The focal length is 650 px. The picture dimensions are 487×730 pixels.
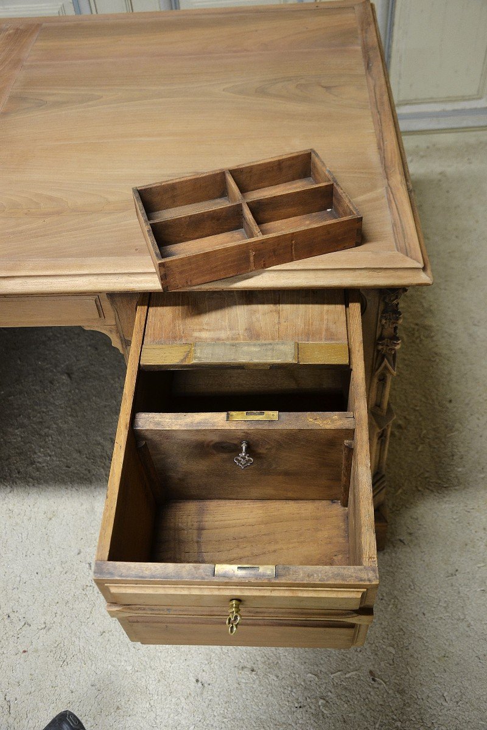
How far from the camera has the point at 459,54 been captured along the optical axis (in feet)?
7.65

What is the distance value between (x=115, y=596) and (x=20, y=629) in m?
0.61

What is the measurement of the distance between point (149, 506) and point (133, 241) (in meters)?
0.45

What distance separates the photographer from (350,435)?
0.99 m

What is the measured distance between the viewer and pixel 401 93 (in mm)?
2434

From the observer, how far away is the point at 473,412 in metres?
1.64

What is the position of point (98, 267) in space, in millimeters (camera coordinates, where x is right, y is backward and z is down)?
(-238, -1061, -159)

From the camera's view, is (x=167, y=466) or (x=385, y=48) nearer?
(x=167, y=466)

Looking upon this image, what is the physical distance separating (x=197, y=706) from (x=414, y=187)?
70.6 inches

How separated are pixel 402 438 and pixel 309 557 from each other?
632mm

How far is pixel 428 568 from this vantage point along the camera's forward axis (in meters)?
1.37

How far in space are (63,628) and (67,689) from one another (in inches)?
4.8

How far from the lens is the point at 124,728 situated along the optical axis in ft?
3.91

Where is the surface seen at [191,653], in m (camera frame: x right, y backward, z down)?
(-0.10, -1.28, 0.57)

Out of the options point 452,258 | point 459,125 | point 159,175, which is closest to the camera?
point 159,175

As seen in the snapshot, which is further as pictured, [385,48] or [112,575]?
[385,48]

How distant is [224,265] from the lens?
1.01m

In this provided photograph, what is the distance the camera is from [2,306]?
1.14 meters

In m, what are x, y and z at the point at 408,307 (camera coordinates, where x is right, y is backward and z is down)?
(0.49, -1.93, -0.17)

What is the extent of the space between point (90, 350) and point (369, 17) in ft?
3.80

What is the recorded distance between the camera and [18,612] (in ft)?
4.47

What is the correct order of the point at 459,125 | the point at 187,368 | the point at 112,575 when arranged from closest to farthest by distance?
the point at 112,575, the point at 187,368, the point at 459,125

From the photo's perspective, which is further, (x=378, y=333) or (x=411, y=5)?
(x=411, y=5)
